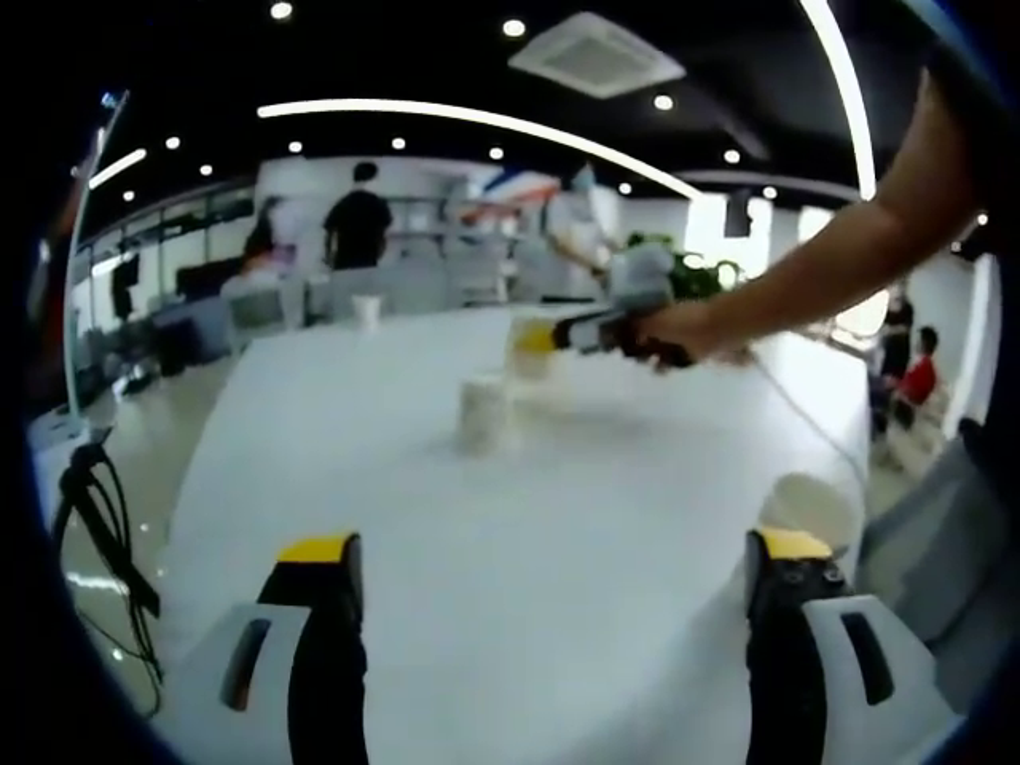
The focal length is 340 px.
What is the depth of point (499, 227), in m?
5.09
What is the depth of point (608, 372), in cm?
66.0
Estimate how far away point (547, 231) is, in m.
1.67
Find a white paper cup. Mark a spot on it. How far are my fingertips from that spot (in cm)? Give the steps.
Where the fingertips would meet: at (538, 523), depth ≈ 12.4 cm
White paper cup: at (486, 431), depth ≈ 36.0 cm
Ahead = object depth - fingertip depth = 36.0 - 12.4 = 23.6 cm
Right of the fingertips ≈ -6.0 cm
Down from the fingertips ≈ -0.8 cm
Distance = √(ahead² + right² + down²) = √(23.6² + (-6.0)² + (-0.8)²) = 24.4 cm
